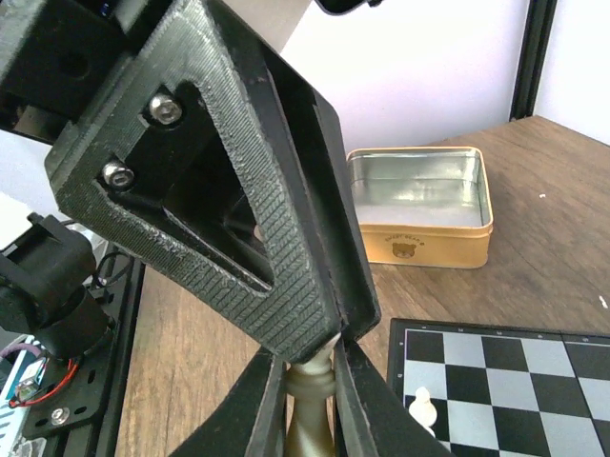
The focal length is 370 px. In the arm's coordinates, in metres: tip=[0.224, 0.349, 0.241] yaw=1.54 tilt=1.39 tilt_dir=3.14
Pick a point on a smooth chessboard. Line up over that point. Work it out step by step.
Smooth chessboard: pixel (516, 392)
Spot straight below the gripper: (309, 362)
Gap right in the picture: about 0.133 m
Gap up in the picture: about 0.102 m (measured parallel to the ground, though from here the point appears below the landing spot)
Picture right, in the arm's axes = (cos(yaw), sin(yaw)) = (cos(1.54), sin(1.54)) = (0.031, 1.000)
Picture up, in the arm's axes = (-sin(yaw), cos(yaw)) = (-1.000, 0.031)
Move = gap right * picture right + gap up * picture up = 0.133 * (0.031, 1.000) + 0.102 * (-1.000, 0.031) = (-0.098, 0.136) m
Target = tip + move = (0.224, 0.349) + (-0.098, 0.136) = (0.126, 0.485) m
Length of the move = sqrt((-0.098)^2 + 0.136^2) = 0.168 m
Lined up before moving (within 0.02 m)? 0.168 >= 0.02, so no
